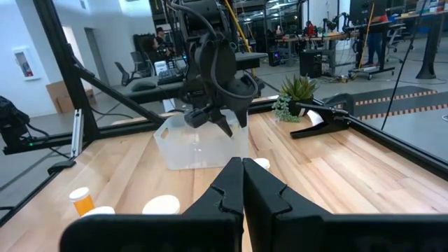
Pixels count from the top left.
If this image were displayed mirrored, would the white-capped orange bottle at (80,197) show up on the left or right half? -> Right
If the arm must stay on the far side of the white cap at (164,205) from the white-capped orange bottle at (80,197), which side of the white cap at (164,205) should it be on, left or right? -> Right
